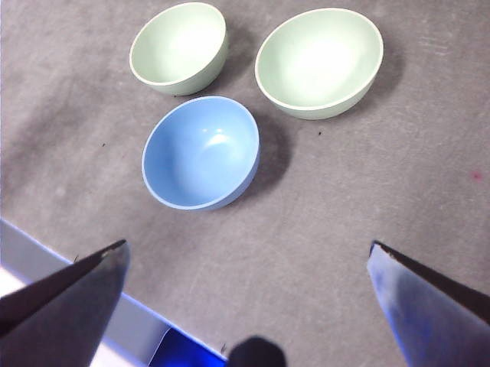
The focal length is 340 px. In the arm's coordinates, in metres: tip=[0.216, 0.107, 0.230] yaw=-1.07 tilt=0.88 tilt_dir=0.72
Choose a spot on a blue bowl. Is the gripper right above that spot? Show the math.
Blue bowl: pixel (200, 162)
Spot straight below the gripper: (308, 317)
Error right in the image ~ -0.119 m
Error up in the image ~ 0.178 m
Image right, in the arm's axes = (cos(yaw), sin(yaw)) = (cos(-1.07), sin(-1.07)) = (0.480, -0.877)
Image up, in the arm's axes = (-sin(yaw), cos(yaw)) = (0.877, 0.480)
Move = error right * image right + error up * image up = -0.119 * (0.480, -0.877) + 0.178 * (0.877, 0.480) = (0.099, 0.190) m
Target = tip + move = (0.216, 0.107) + (0.099, 0.190) = (0.315, 0.297) m
Distance to move = sqrt(0.099**2 + 0.190**2) = 0.214 m
Lined up (within 0.02 m)? 0.214 >= 0.02, so no
